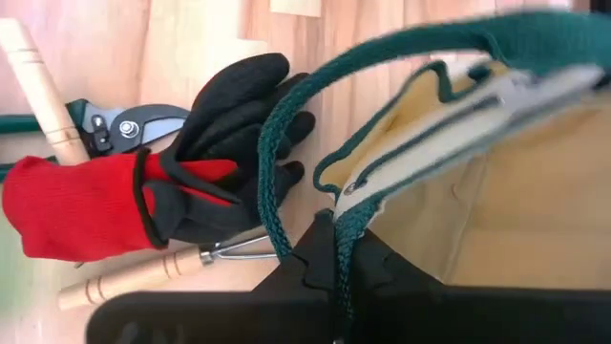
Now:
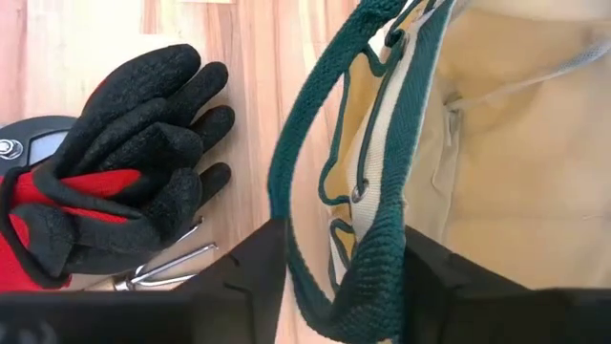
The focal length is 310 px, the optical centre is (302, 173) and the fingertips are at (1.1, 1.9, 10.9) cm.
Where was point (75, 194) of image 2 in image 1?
[190, 176]
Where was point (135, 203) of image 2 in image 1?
[231, 189]
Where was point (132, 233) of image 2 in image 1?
[230, 214]
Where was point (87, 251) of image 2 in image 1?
[188, 223]
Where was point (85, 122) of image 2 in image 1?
[195, 116]
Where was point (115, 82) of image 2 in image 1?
[219, 83]
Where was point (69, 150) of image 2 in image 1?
[184, 139]
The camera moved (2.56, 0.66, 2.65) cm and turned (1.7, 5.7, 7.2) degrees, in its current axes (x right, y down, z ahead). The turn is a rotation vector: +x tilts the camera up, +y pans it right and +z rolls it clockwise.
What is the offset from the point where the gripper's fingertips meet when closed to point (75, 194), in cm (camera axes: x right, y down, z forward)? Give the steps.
Match in image 1: (190, 176)
Lens distortion: small
Without the rotation = (190, 176) rotated by (-1.7, -5.7, -7.2) degrees = (156, 202)
Disparity in x = 156 - 75 = 81 px
Pixels from centre = 156 - 302 = -146 px
Depth = (focal length × move right - pixels from centre × move ahead) / disparity = (310 × 2.56 - (-146) × 2.65) / 81 = (793.6 - (-386.9)) / 81 = 1180.5 / 81 = 14.6 cm
Right of the camera = (x - centre x) × depth / focal length = (75 - 302) × 14.6 / 310 = -10.7 cm
Down from the camera = (y - centre y) × depth / focal length = (194 - 173) × 14.6 / 310 = 1.0 cm
From the fingertips = (right, down, depth) - fingertips = (-10.7, 1.0, 14.6) - (1.1, 1.9, 10.9) = (-11.8, -0.9, 3.7) cm
Would the fingertips close on that exact spot? no
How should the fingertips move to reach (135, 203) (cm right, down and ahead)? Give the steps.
Match in image 1: (231, 189)
Lens distortion: small
Without the rotation = (231, 189) rotated by (-1.7, -5.7, -7.2) degrees = (201, 210)
Disparity in x = 201 - 135 = 66 px
Pixels from centre = 201 - 302 = -101 px
Depth = (focal length × move right - pixels from centre × move ahead) / disparity = (310 × 2.56 - (-101) × 2.65) / 66 = (793.6 - (-267.65)) / 66 = 1061.25 / 66 = 16.1 cm
Right of the camera = (x - centre x) × depth / focal length = (135 - 302) × 16.1 / 310 = -8.7 cm
Down from the camera = (y - centre y) × depth / focal length = (203 - 173) × 16.1 / 310 = 1.6 cm
From the fingertips = (right, down, depth) - fingertips = (-8.7, 1.6, 16.1) - (1.1, 1.9, 10.9) = (-9.8, -0.3, 5.2) cm
Would the fingertips close on that exact spot? no
